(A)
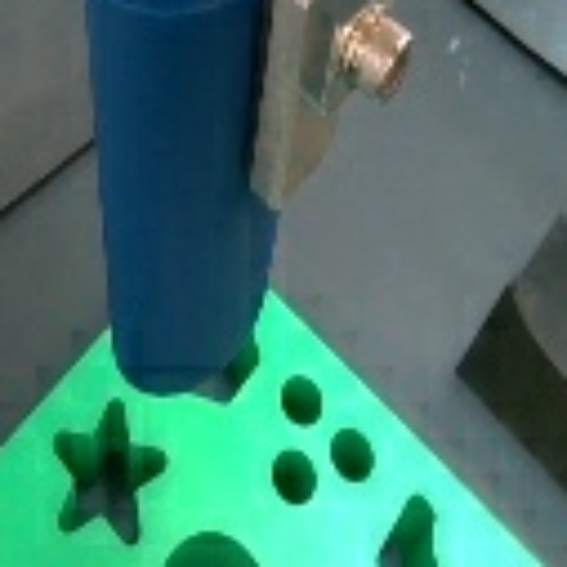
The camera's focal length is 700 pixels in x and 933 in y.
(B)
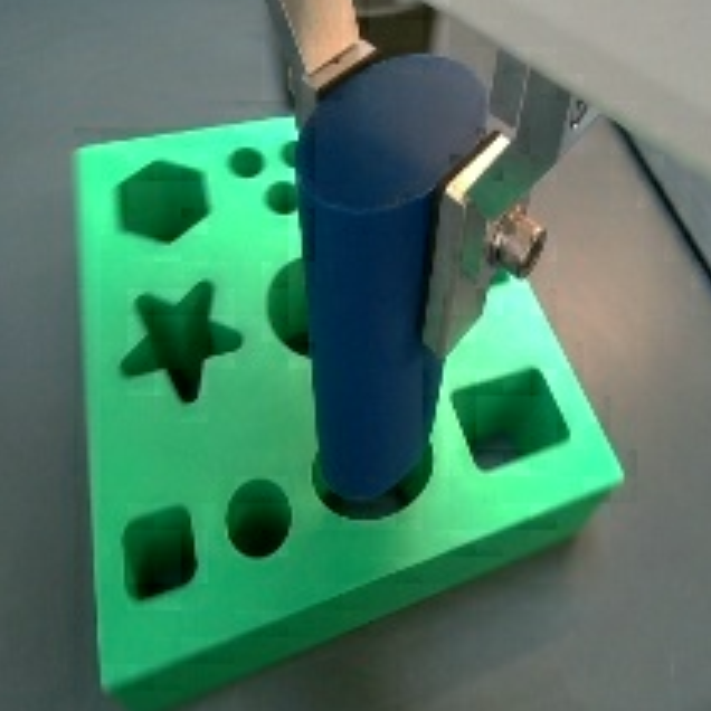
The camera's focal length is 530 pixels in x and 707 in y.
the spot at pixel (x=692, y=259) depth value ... 40 cm.
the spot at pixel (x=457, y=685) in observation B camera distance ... 24 cm.
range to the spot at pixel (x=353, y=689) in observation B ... 23 cm.
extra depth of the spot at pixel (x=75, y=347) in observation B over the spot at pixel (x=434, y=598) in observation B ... 4 cm.
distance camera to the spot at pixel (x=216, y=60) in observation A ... 11 cm.
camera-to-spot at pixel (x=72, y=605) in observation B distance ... 24 cm.
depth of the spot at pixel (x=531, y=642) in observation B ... 25 cm.
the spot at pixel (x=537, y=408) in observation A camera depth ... 42 cm.
